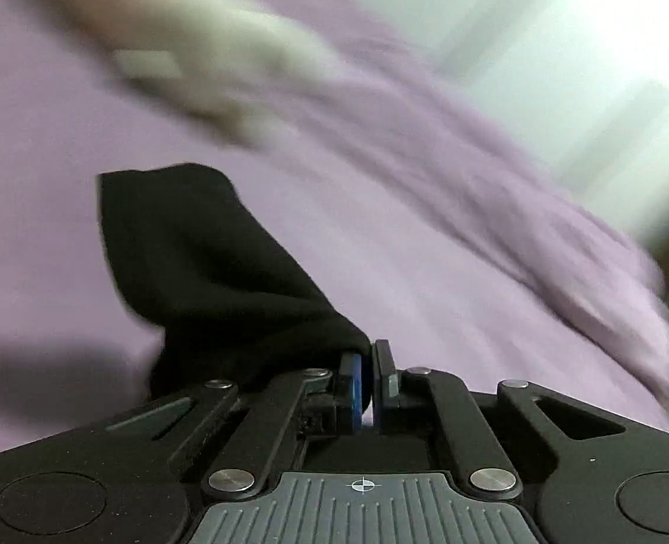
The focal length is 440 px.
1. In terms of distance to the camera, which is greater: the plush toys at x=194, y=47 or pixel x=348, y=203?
Pixel x=348, y=203
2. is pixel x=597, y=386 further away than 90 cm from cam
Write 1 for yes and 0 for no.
0
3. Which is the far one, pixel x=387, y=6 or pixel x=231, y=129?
Pixel x=387, y=6
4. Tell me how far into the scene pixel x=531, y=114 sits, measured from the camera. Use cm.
178.7 cm
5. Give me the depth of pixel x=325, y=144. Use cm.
64.3 cm
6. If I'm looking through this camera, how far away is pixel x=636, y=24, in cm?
141.2 cm
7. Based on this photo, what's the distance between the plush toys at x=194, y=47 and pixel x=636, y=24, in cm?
201.3 cm
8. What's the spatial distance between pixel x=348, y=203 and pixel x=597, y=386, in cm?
56.1 cm
